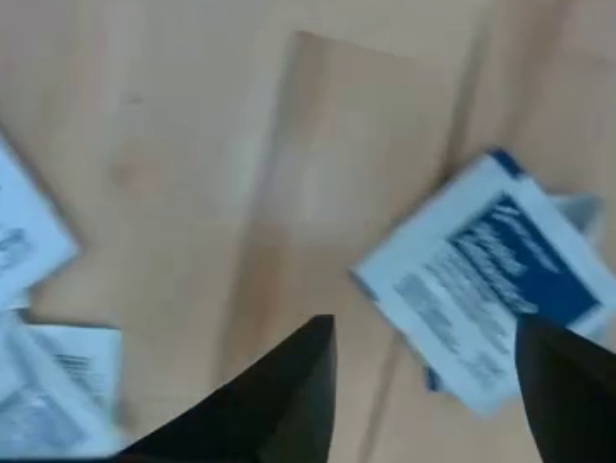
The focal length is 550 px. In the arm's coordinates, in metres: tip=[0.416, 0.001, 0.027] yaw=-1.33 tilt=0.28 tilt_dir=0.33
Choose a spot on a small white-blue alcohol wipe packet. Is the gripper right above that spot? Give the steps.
Small white-blue alcohol wipe packet: pixel (485, 261)
Going straight down, the gripper lands at: (431, 316)
Offset right in the picture ≈ 0.014 m
Offset up in the picture ≈ 0.013 m
Picture right, in the arm's axes = (cos(yaw), sin(yaw)) = (cos(-1.33), sin(-1.33)) = (0.238, -0.971)
Picture up, in the arm's axes = (-sin(yaw), cos(yaw)) = (0.971, 0.238)
Move = offset right * picture right + offset up * picture up = 0.014 * (0.238, -0.971) + 0.013 * (0.971, 0.238) = (0.016, -0.011) m
Goal = tip + move = (0.416, 0.001) + (0.016, -0.011) = (0.432, -0.010) m
Length of the move = sqrt(0.016^2 + (-0.011)^2) = 0.019 m
Lined up (within 0.02 m)? 0.019 < 0.02, so yes
